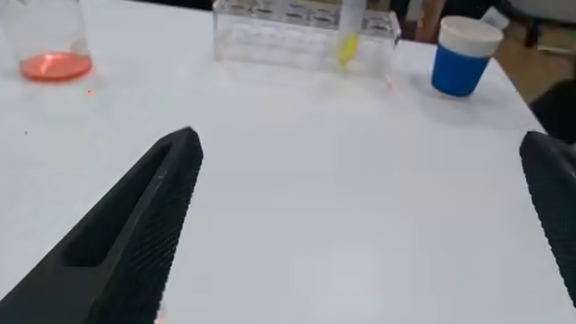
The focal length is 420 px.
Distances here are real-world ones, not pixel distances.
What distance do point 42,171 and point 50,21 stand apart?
17.3 centimetres

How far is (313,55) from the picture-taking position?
56.2 centimetres

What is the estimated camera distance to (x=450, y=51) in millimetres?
498

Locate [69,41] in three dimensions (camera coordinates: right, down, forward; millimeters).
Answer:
(-234, -130, 470)

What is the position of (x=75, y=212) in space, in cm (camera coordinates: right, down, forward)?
(-16.4, 3.9, 34.0)

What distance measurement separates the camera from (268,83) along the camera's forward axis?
52.9cm

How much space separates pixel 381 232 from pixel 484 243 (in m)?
0.091

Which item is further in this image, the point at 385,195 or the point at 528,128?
the point at 528,128

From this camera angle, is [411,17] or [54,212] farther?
[411,17]

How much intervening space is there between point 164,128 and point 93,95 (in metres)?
0.103

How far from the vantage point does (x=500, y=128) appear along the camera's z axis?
0.489 m

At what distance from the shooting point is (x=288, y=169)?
0.399 metres

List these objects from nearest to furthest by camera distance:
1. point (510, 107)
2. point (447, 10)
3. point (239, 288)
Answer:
point (239, 288) → point (510, 107) → point (447, 10)

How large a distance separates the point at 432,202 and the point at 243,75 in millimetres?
290

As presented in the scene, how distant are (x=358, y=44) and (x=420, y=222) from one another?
0.282 meters

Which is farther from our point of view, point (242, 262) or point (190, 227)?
point (190, 227)

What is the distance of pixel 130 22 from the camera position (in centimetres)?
63.8

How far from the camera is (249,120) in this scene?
0.460 meters

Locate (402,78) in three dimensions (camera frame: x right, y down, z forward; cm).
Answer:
(16.3, -11.8, 57.1)

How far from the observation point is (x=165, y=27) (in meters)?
0.633

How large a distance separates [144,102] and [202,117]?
0.068 m

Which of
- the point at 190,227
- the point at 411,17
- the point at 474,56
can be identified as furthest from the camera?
the point at 411,17

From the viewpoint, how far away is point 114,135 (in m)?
0.421
